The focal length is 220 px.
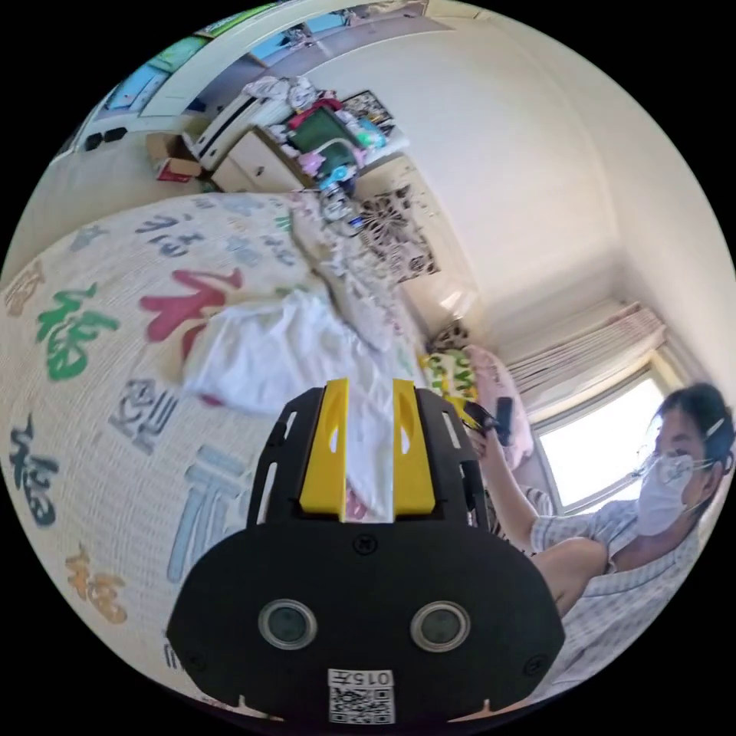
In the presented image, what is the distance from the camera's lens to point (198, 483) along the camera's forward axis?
0.172 metres

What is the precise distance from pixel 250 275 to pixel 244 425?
0.311m

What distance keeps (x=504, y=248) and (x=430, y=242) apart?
0.777 m

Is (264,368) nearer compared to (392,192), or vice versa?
(264,368)

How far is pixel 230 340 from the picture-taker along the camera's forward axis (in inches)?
11.36

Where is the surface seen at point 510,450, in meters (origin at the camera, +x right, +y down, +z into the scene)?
(0.943, 0.512, 1.226)

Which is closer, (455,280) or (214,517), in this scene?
(214,517)

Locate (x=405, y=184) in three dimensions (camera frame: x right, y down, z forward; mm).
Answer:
(263, -1496, 1285)

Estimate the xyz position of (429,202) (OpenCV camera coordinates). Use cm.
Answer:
(48.0, -142.8, 140.4)

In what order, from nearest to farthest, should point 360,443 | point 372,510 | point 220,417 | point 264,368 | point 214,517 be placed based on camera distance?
point 214,517, point 220,417, point 264,368, point 372,510, point 360,443

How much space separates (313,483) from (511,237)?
240.7 cm

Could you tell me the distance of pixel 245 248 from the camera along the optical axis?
391 millimetres

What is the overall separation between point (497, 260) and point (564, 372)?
1.277 meters

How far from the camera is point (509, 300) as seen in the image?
6.430 feet

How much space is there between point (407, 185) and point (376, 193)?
25.9cm

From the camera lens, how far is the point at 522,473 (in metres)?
1.329

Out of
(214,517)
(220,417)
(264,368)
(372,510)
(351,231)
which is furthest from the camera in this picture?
(351,231)

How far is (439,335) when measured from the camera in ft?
6.765

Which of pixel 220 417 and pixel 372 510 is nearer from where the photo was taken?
pixel 220 417

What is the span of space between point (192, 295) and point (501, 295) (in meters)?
2.461

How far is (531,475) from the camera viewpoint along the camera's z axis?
128.6 cm

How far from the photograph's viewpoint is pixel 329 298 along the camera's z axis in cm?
64.6

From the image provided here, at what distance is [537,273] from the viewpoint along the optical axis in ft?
5.659
